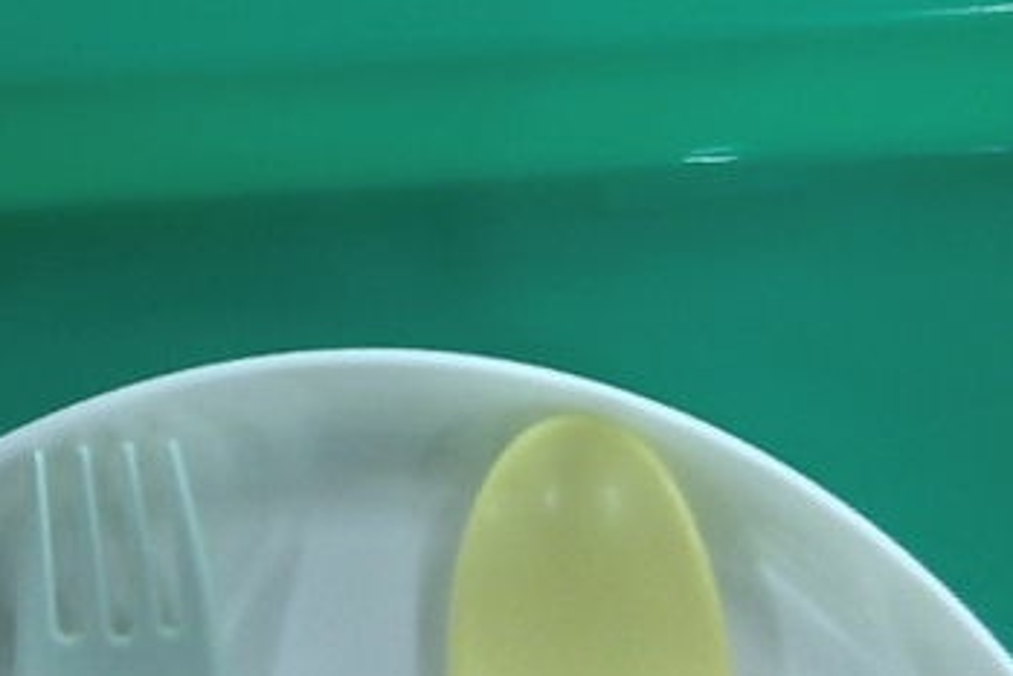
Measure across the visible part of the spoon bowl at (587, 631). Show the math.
Physical size ≈ 3.2 cm
Opposite edges: (448, 623), (724, 623)
Apparent size = 724 - 448 = 276 px
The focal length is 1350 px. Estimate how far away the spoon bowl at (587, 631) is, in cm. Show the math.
Distance = focal length × physical size / apparent size = 1350 × 3.2 / 276 = 15.7 cm
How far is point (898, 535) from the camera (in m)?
0.178
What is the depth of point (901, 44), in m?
0.162
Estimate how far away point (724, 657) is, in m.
0.157
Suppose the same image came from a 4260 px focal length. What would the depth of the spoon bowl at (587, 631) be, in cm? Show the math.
Distance = focal length × physical size / apparent size = 4260 × 3.2 / 276 = 49.4 cm
